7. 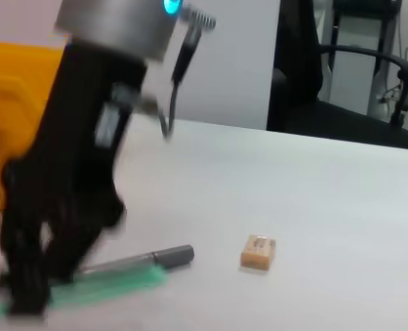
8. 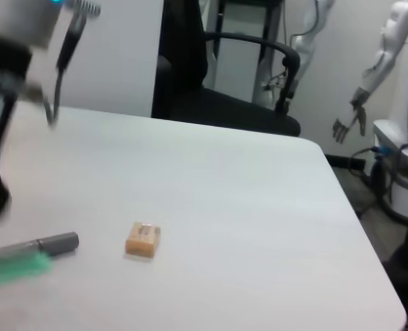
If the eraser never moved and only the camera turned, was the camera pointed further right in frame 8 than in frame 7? Yes.
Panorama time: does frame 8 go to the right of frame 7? Yes.
